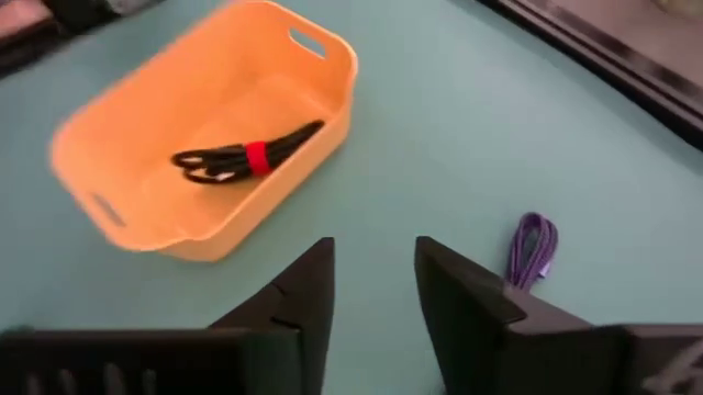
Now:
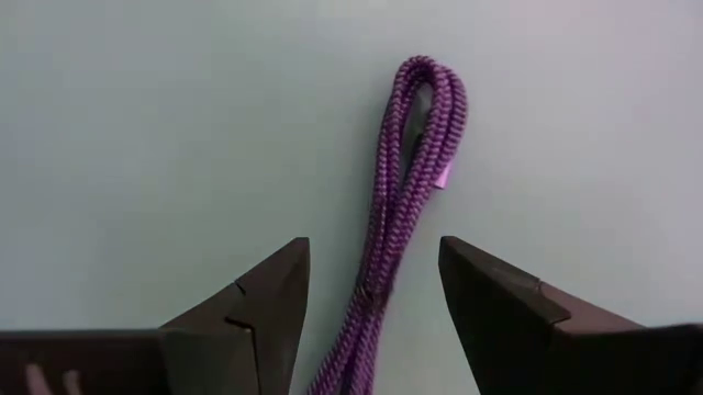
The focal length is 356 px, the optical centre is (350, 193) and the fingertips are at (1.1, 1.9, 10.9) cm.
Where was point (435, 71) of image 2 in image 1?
[541, 219]
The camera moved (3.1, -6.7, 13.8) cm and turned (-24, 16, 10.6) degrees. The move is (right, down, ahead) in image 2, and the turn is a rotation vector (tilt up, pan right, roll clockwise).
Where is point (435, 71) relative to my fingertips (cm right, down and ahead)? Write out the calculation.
Match in image 1: (541, 219)
Lens distortion: small
Corrected for the turn = (541, 219) rotated by (24, -16, -10.6) degrees = (423, 43)
Disparity in y = 43 − 71 = -28 px
Pixels from centre = 43 − 193 = -150 px
Depth = (focal length × move down − pixels from centre × move ahead) ÷ disparity = (356 × (-6.7) − (-150) × 13.8) ÷ (-28) = (-2385.2 − (-2070)) ÷ (-28) = -315.2 ÷ (-28) = 11.3 cm
Right of the camera = (x − centre x) × depth ÷ focal length = (435 − 350) × 11.3 ÷ 356 = 2.7 cm
Down from the camera = (y − centre y) × depth ÷ focal length = (71 − 193) × 11.3 ÷ 356 = -3.9 cm
Offset = (right, down, depth) − fingertips = (2.7, -3.9, 11.3) − (1.1, 1.9, 10.9) = (1.6, -5.8, 0.4) cm
Is that point where the fingertips would close? no
